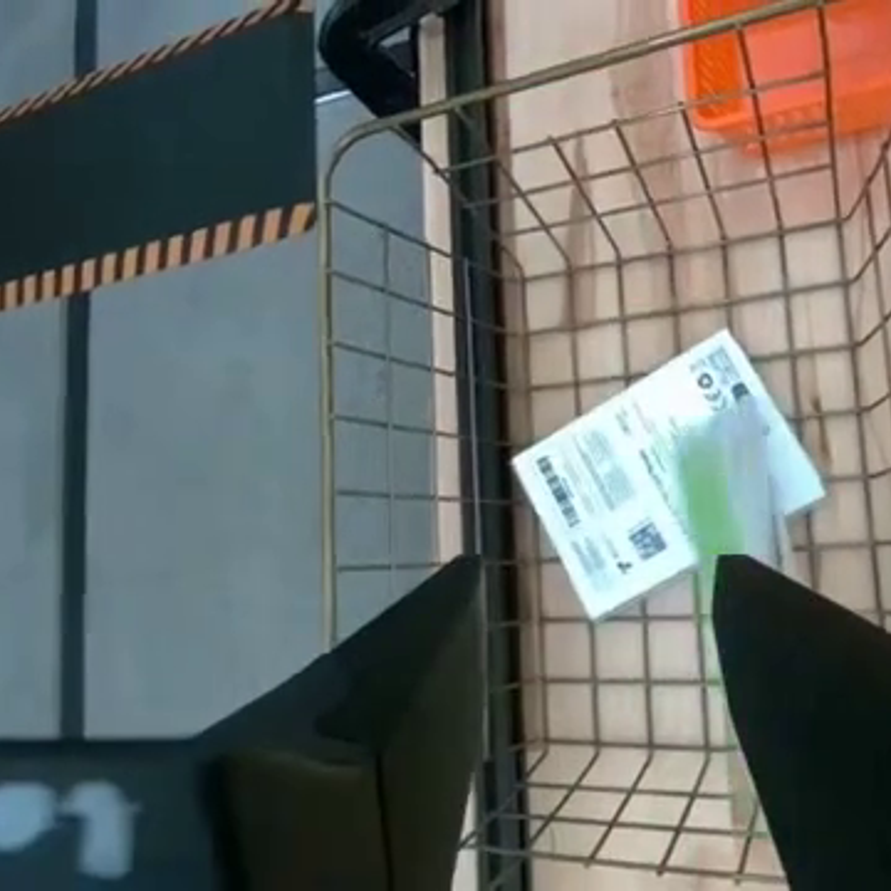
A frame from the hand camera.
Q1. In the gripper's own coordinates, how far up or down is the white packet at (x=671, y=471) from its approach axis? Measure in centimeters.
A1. Go 7.1 centimeters down.

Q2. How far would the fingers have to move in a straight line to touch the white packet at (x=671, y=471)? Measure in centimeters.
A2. My estimate: 24.2 centimeters.

